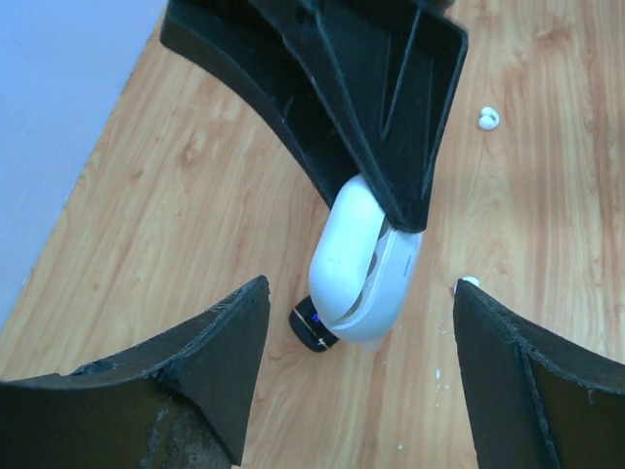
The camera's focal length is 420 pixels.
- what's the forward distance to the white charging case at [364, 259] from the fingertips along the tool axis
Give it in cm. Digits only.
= 0.5
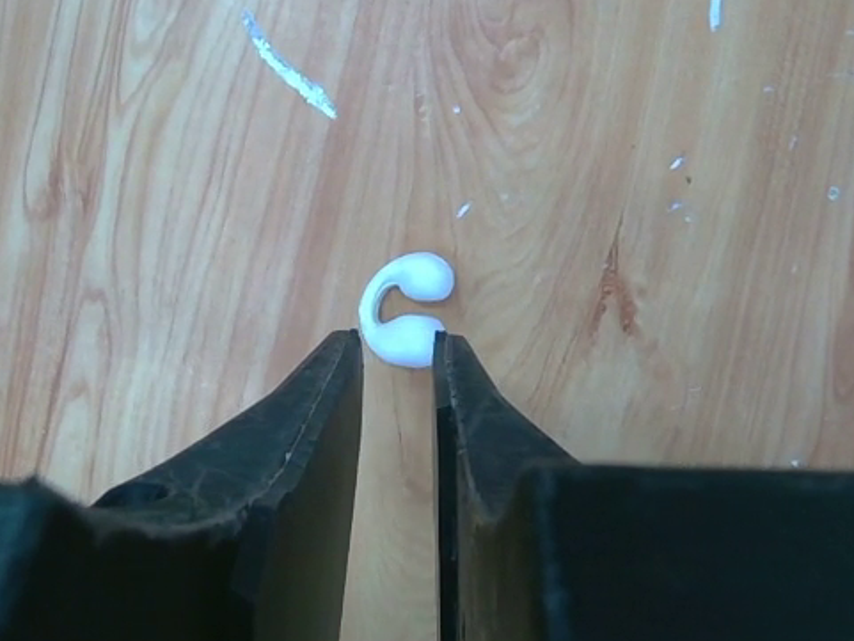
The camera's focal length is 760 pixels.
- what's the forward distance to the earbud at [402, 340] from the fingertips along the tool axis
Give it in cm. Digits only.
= 2.6
